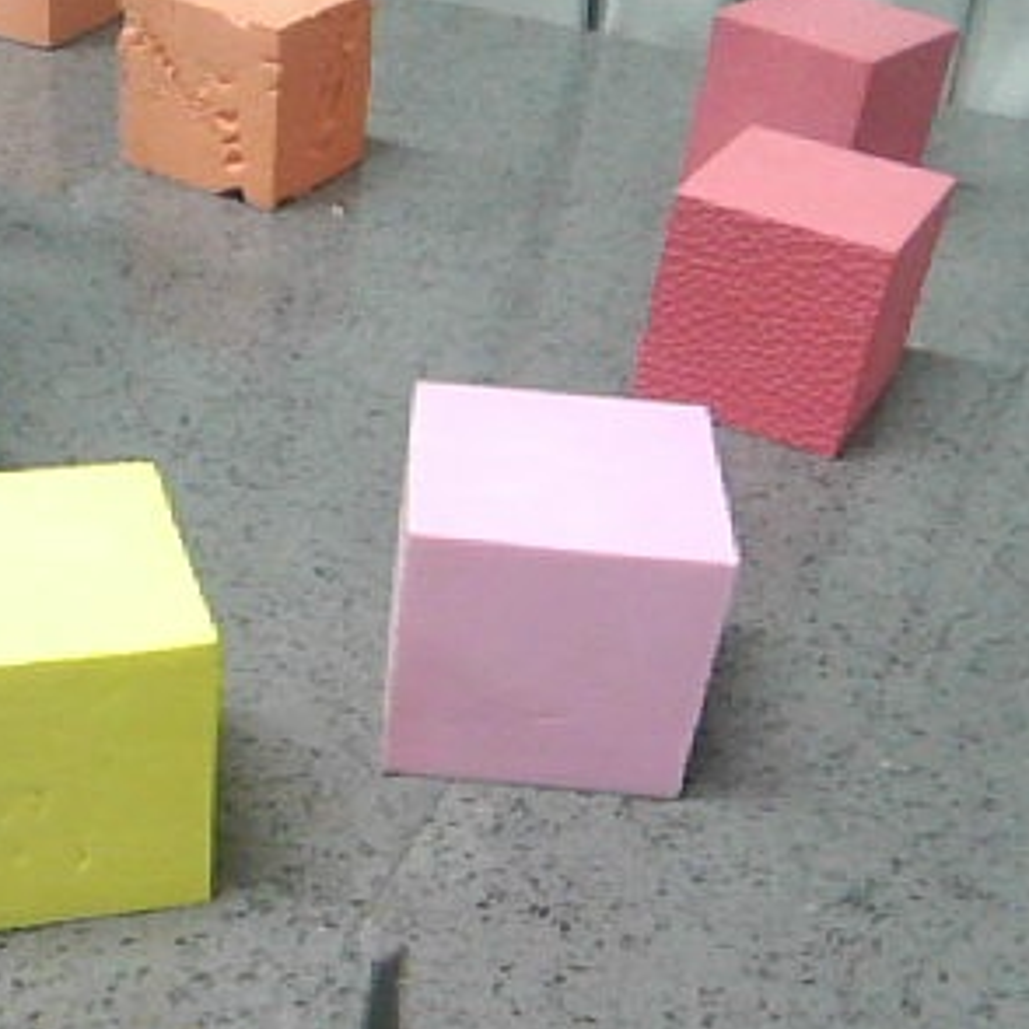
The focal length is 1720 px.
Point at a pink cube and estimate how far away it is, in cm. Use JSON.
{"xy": [568, 530], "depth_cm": 32.5}
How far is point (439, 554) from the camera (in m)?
0.323
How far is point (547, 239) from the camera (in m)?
0.576
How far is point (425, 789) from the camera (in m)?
0.357
